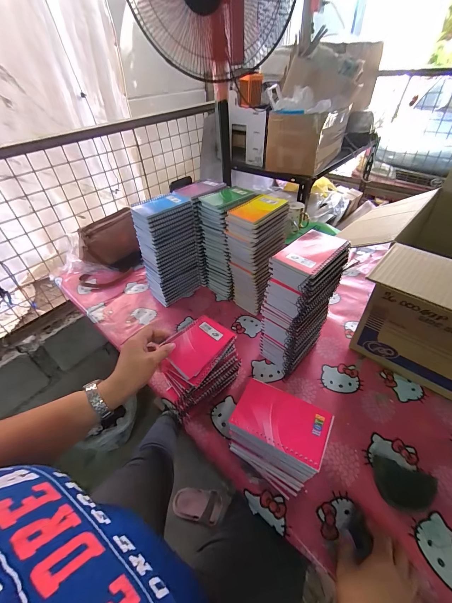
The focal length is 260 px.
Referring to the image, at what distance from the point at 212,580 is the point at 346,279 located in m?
0.765

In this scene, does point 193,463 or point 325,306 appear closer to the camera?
point 325,306

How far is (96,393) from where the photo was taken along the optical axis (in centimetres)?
39.2

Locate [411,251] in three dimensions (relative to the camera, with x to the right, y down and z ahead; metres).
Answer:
(0.297, -0.080, 0.419)

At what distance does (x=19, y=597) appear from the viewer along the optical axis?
0.166 meters

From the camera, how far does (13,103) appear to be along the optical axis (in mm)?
1361

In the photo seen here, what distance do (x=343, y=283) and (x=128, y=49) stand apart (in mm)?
2351

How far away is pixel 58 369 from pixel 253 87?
1.406 m

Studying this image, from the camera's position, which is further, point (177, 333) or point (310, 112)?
point (310, 112)

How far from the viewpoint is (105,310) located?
789 millimetres

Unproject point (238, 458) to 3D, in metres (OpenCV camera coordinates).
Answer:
(0.023, 0.286, 0.480)

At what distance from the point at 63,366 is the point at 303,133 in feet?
4.287

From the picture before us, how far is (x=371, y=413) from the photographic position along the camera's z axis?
526 millimetres

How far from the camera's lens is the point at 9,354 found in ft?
3.089

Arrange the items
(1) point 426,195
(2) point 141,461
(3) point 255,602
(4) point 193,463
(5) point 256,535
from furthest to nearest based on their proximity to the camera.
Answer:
(4) point 193,463, (2) point 141,461, (1) point 426,195, (5) point 256,535, (3) point 255,602

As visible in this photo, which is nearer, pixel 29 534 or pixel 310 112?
pixel 29 534

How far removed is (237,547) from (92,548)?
0.306 meters

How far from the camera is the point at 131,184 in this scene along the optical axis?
1.068 metres

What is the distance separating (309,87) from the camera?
968mm

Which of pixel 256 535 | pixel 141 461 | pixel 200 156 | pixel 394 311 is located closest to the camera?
pixel 256 535

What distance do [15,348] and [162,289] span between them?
2.146 ft

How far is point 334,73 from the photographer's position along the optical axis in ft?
3.159

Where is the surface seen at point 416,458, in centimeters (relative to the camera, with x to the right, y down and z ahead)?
(33.8, 27.8, 46.4)
